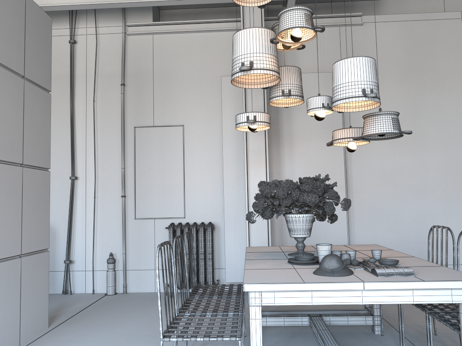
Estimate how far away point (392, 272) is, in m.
2.27
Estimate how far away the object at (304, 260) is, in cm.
274.4
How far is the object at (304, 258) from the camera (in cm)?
276.8
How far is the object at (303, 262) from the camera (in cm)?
274.3
